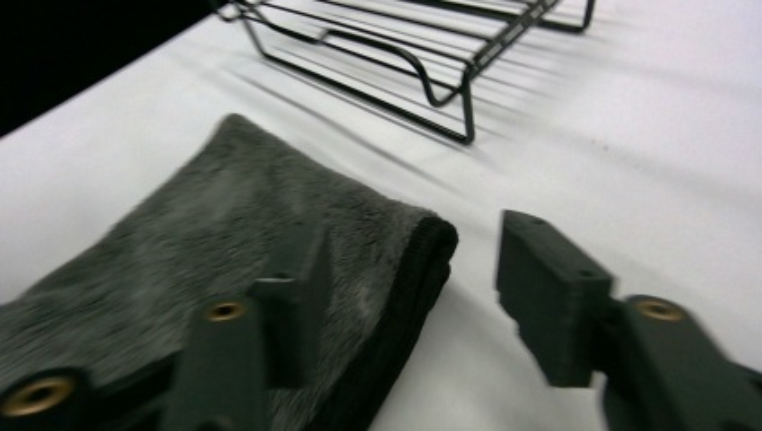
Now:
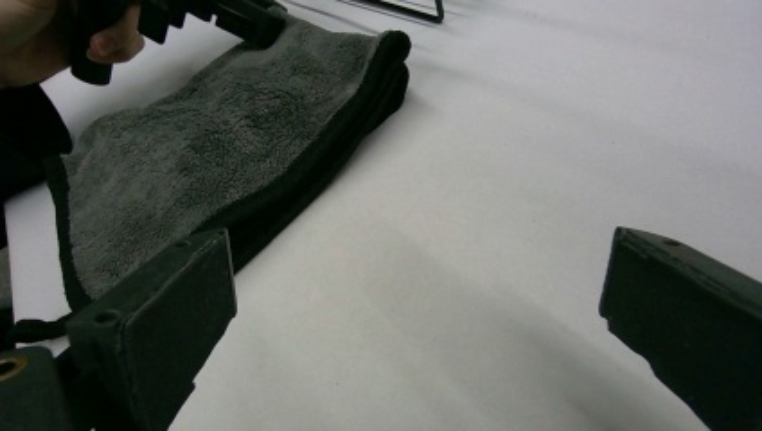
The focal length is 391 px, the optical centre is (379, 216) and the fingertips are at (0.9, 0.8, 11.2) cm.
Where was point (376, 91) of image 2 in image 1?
[412, 318]
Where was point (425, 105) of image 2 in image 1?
[472, 306]
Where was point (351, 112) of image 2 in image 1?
[377, 356]
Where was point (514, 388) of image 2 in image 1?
out of view
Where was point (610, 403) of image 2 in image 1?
out of view
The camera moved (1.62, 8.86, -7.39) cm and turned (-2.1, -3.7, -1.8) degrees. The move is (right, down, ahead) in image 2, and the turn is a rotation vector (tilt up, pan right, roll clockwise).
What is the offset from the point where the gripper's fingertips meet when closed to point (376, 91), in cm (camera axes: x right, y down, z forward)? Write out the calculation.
Same point in image 1: (412, 318)
Lens distortion: small
Without the rotation = (412, 318) rotated by (2.1, 3.7, 1.8) degrees = (434, 305)
Disparity in y = 305 - 91 = 214 px
Pixels from centre = 305 - 216 = 89 px
Depth = (focal length · move down - pixels from centre · move ahead) / disparity = (391 · 8.86 - 89 · (-7.39)) / 214 = (3464.26 - (-657.71)) / 214 = 4121.97 / 214 = 19.3 cm
Right of the camera = (x - centre x) · depth / focal length = (376 - 379) · 19.3 / 391 = -0.1 cm
Down from the camera = (y - centre y) · depth / focal length = (91 - 216) · 19.3 / 391 = -6.2 cm
Offset = (right, down, depth) - fingertips = (-0.1, -6.2, 19.3) - (0.9, 0.8, 11.2) = (-1.0, -7.0, 8.1) cm
Between the fingers? no
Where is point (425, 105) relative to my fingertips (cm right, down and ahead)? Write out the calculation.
Same point in image 1: (472, 306)
Lens distortion: small
Without the rotation = (472, 306) rotated by (2.1, 3.7, 1.8) degrees = (496, 296)
Disparity in y = 296 - 105 = 191 px
Pixels from centre = 296 - 216 = 80 px
Depth = (focal length · move down - pixels from centre · move ahead) / disparity = (391 · 8.86 - 80 · (-7.39)) / 191 = (3464.26 - (-591.2)) / 191 = 4055.46 / 191 = 21.2 cm
Right of the camera = (x - centre x) · depth / focal length = (425 - 379) · 21.2 / 391 = 2.5 cm
Down from the camera = (y - centre y) · depth / focal length = (105 - 216) · 21.2 / 391 = -6.0 cm
Offset = (right, down, depth) - fingertips = (2.5, -6.0, 21.2) - (0.9, 0.8, 11.2) = (1.6, -6.8, 10.0) cm
Between the fingers? no
